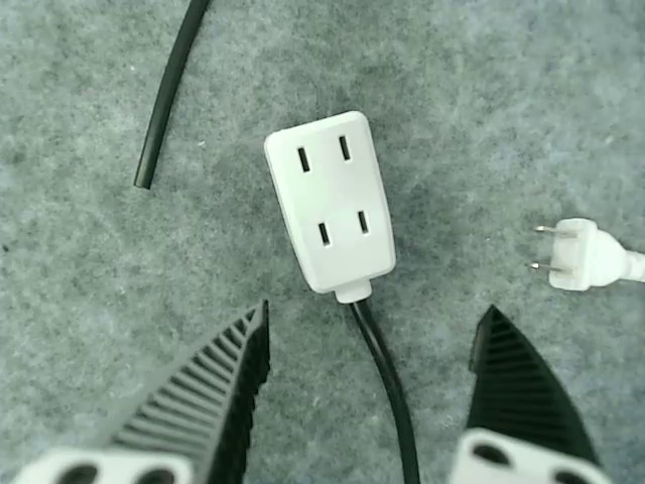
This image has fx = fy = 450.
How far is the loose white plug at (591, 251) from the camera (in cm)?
15.0
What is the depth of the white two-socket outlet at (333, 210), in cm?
13.0
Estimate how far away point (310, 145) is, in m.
0.13
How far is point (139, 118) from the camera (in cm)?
14.4
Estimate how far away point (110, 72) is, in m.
0.14
